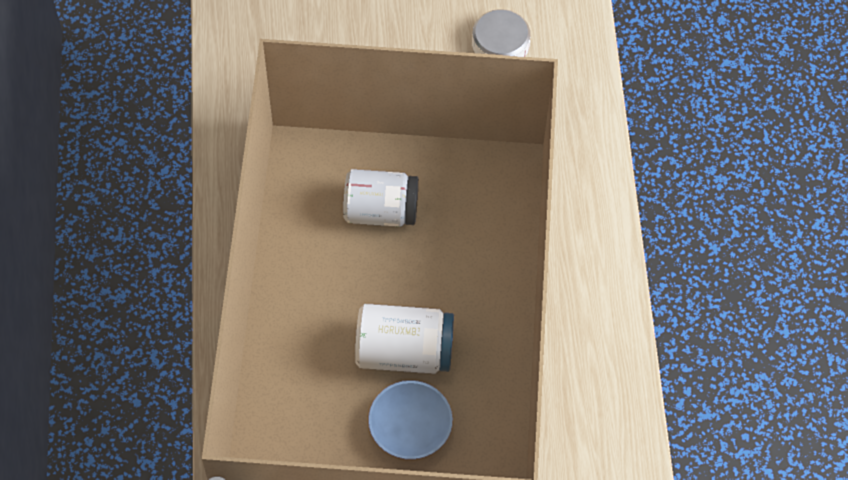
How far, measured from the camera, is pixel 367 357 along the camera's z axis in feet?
7.999

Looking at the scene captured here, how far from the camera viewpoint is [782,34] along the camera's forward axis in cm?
370.3

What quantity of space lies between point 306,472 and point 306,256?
0.438 meters

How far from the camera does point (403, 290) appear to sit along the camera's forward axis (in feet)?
8.372

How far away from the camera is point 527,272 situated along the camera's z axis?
2567 mm

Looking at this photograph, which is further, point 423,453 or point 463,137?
point 463,137

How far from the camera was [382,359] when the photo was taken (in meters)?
2.439

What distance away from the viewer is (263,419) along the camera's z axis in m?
2.461

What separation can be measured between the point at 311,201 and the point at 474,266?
0.250 m

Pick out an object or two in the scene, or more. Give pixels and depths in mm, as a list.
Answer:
- can (501,34): 2710 mm

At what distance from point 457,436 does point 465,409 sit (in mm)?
40

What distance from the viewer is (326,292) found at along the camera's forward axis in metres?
2.549

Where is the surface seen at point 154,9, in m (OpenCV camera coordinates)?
(-0.540, -0.462, 3.714)

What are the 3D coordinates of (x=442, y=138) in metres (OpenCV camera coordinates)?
(0.027, -0.146, 2.665)

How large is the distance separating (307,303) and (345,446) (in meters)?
0.216

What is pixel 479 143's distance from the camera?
2.662 m

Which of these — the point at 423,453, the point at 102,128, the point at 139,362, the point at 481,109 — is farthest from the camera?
the point at 102,128

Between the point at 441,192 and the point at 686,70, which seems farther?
the point at 686,70
